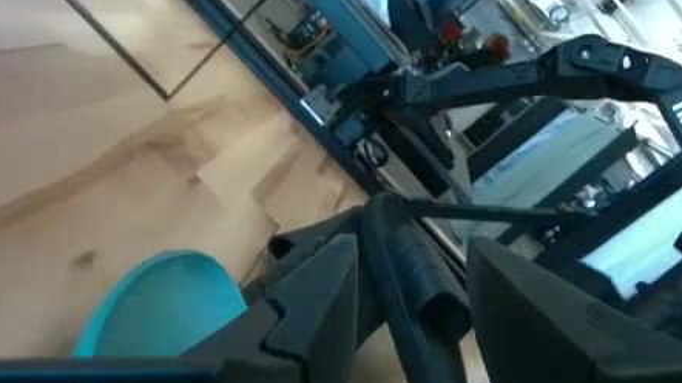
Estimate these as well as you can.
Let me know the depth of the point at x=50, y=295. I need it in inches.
10.7 inches
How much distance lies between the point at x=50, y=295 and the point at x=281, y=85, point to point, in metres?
0.581 metres
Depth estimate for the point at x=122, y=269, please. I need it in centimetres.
32.5 centimetres
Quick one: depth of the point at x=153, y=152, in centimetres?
43.5 centimetres
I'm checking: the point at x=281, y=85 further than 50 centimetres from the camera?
yes
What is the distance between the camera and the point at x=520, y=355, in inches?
3.0 inches
